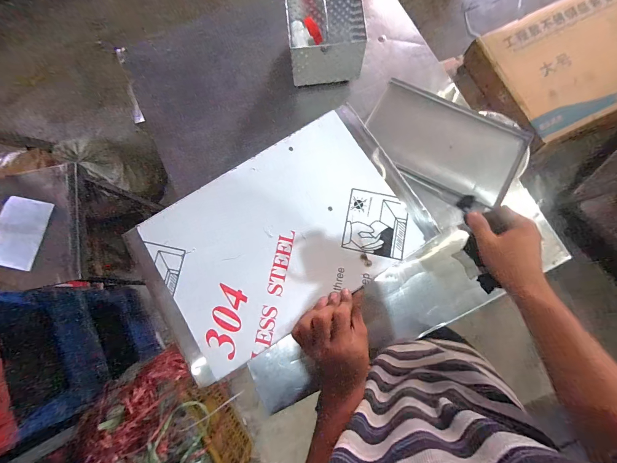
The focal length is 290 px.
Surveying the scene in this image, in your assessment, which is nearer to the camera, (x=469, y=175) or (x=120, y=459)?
(x=469, y=175)

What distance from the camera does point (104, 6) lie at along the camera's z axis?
144.6 cm

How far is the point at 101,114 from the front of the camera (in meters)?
1.502

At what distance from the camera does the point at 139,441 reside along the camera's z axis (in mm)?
1005

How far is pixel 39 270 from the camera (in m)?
0.901

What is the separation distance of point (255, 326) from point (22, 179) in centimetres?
95.9

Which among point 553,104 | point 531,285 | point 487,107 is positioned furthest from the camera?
point 487,107

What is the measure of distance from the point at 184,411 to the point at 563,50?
2209mm

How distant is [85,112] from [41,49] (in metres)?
0.273

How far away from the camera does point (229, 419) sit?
1285 mm

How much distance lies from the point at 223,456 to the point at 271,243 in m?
1.096

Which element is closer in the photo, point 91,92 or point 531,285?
point 531,285

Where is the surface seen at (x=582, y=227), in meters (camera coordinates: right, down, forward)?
(1.388, -0.021, 1.467)

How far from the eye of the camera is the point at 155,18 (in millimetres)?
1552

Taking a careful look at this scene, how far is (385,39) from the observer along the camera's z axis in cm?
78.8

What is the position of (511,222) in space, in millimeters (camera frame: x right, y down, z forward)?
(289, -12, 412)

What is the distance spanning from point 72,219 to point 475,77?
1.865 meters

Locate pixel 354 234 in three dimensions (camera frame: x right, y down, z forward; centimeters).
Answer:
(6.8, 0.4, 42.5)

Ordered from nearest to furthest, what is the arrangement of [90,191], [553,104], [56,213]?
[56,213] → [90,191] → [553,104]

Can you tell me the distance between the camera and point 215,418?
43.48 inches

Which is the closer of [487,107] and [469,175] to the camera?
[469,175]

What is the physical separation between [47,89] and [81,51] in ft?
0.950

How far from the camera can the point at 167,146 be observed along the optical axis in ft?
2.535
